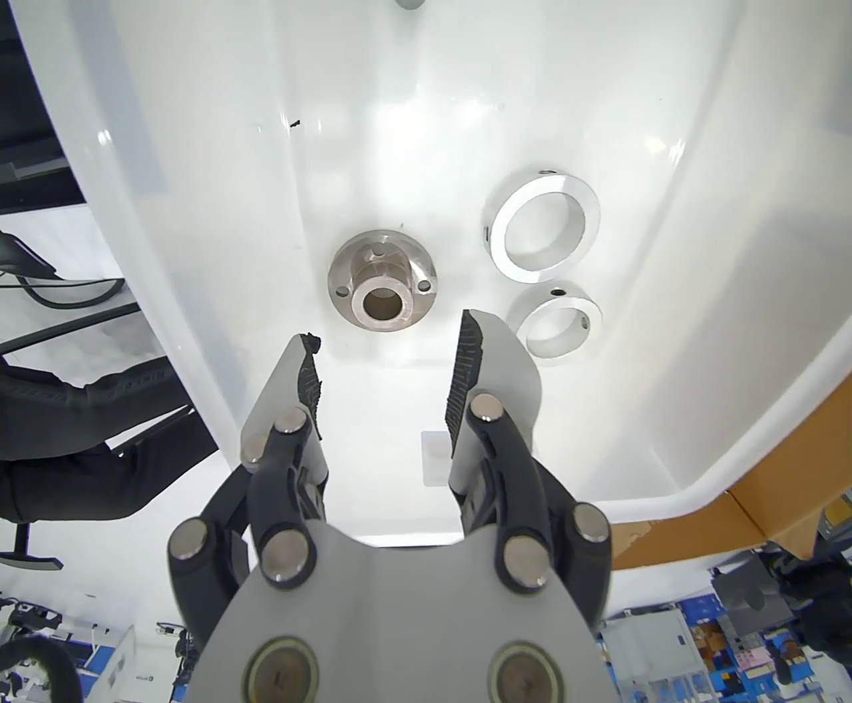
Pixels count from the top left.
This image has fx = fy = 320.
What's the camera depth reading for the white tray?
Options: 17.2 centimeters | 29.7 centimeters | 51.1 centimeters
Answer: 17.2 centimeters
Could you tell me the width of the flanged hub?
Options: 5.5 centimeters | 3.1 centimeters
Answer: 5.5 centimeters
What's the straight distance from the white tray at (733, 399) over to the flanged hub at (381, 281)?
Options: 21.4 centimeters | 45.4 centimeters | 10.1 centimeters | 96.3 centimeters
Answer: 21.4 centimeters
